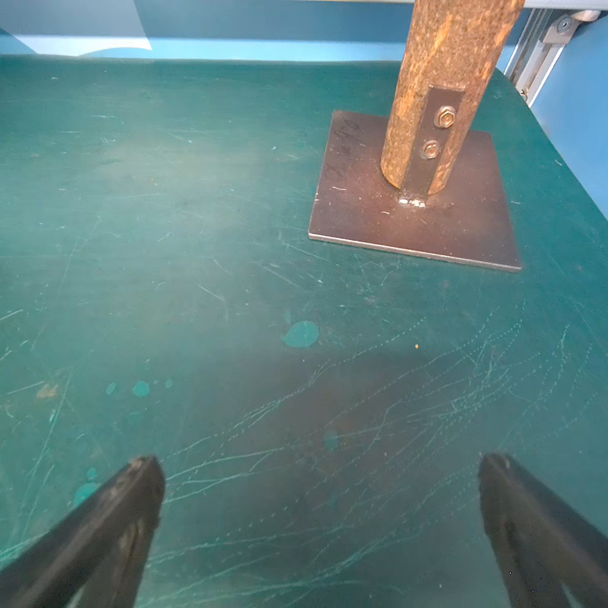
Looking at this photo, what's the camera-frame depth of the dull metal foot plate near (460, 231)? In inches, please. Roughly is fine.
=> 10
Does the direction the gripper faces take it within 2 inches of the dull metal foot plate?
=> No
